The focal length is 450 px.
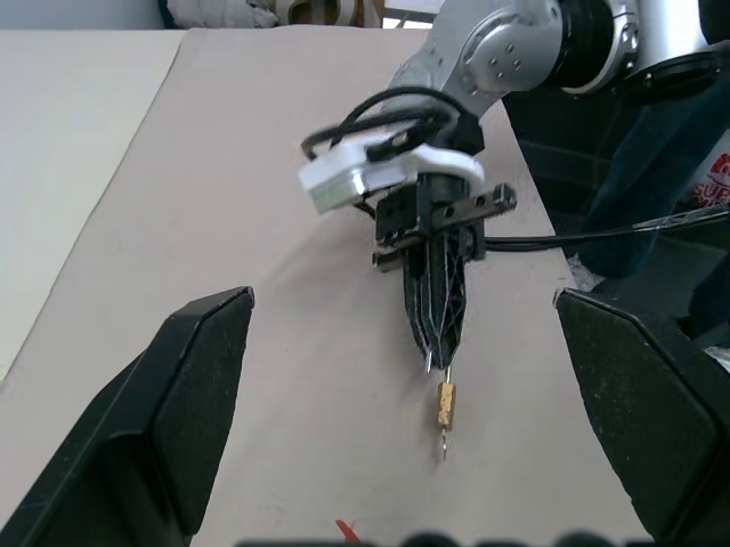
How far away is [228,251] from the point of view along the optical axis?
32.9cm

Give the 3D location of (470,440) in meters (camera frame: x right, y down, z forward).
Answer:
(0.057, 0.087, 0.241)

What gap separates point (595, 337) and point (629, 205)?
34.98 inches

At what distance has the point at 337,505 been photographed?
0.724 feet

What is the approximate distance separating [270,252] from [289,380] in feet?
0.343

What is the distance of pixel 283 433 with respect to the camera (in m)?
0.244

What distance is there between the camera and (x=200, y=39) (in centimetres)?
54.2

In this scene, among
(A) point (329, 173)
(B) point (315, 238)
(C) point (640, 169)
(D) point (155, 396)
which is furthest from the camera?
(C) point (640, 169)

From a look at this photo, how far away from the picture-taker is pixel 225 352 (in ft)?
0.279

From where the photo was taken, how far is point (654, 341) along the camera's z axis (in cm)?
7.2

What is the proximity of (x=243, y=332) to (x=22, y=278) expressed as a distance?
0.963 ft

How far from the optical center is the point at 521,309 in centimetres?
29.7

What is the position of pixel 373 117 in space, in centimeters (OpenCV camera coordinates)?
(0.5, -8.8, 24.7)

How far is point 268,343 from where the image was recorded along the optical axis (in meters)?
0.280

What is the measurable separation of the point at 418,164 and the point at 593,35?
0.489 ft

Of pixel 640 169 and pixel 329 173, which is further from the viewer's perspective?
pixel 640 169

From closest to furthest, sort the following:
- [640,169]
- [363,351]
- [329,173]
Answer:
[329,173] < [363,351] < [640,169]

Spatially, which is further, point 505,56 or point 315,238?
point 315,238

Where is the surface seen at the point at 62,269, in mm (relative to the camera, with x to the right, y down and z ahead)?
(-211, -6, 311)

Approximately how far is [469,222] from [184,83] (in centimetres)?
39.3

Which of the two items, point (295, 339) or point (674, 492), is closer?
point (674, 492)

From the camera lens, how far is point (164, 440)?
0.203ft

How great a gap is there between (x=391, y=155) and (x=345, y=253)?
112 millimetres
